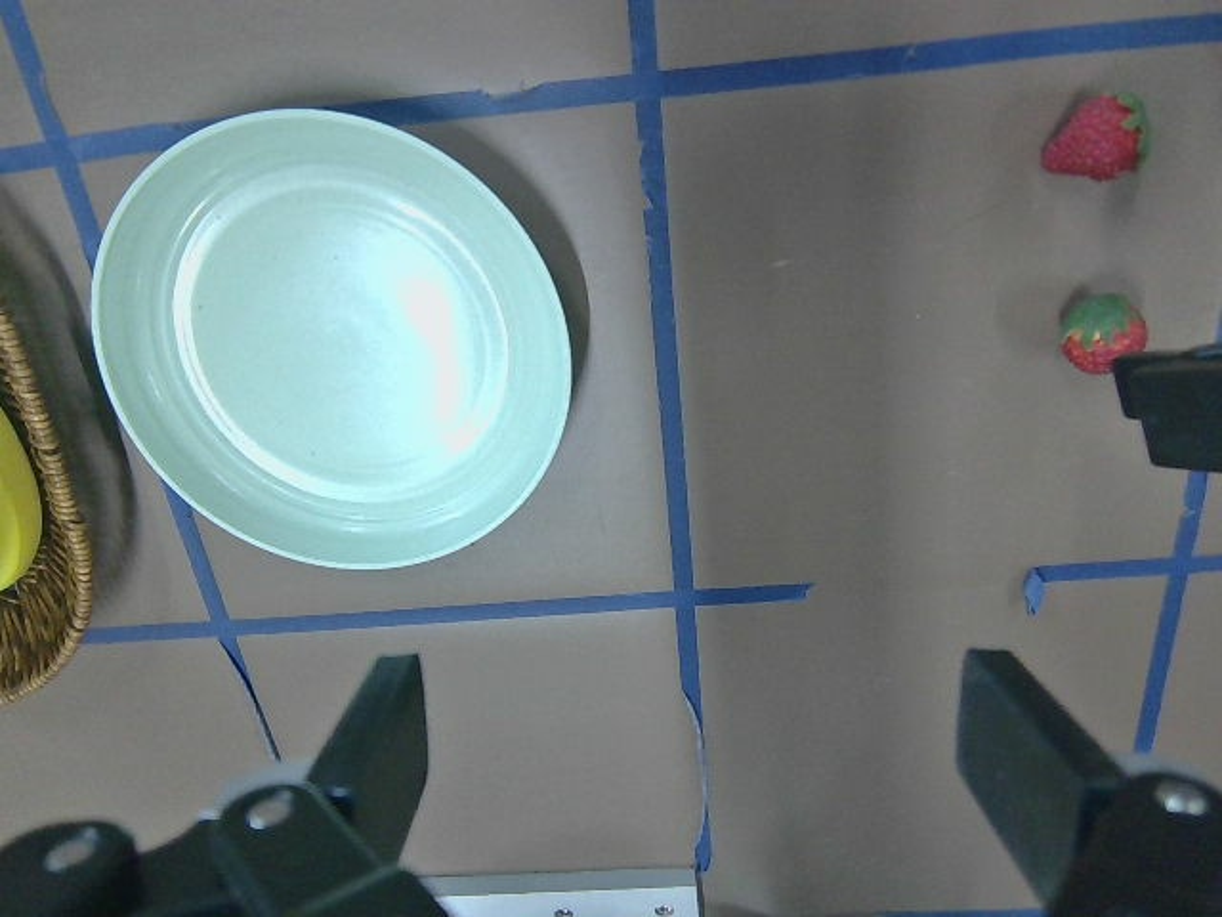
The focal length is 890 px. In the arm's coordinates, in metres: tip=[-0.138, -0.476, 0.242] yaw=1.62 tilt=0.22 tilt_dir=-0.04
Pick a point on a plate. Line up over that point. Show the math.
Plate: at (289, 287)
Going straight down, the gripper lands at: (674, 315)
Error right in the picture ≈ -0.159 m
Error up in the picture ≈ 0.017 m
Picture right, in the arm's axes = (cos(yaw), sin(yaw)) = (cos(1.62), sin(1.62)) = (-0.049, 0.999)
Picture up, in the arm's axes = (-sin(yaw), cos(yaw)) = (-0.999, -0.049)
Move = error right * picture right + error up * picture up = -0.159 * (-0.049, 0.999) + 0.017 * (-0.999, -0.049) = (-0.009, -0.160) m
New position = tip + move = (-0.138, -0.476) + (-0.009, -0.160) = (-0.147, -0.636) m
Distance to move = sqrt((-0.009)^2 + (-0.160)^2) = 0.160 m
Lined up before moving (within 0.02 m)? 0.160 >= 0.02, so no
